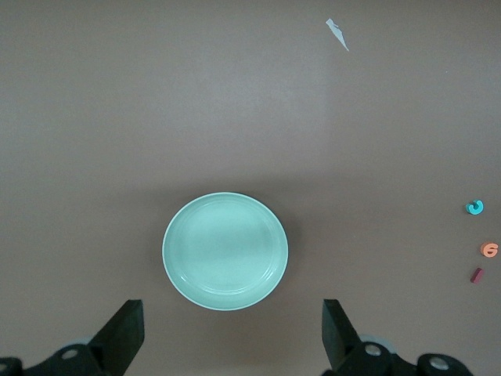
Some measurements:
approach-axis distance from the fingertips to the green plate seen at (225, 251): 328 mm.
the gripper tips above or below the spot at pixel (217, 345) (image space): Above.
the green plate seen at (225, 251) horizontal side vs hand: Left.
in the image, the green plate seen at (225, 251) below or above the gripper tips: Above.
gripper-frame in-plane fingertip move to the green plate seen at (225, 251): Left by 36 mm, down by 64 mm.
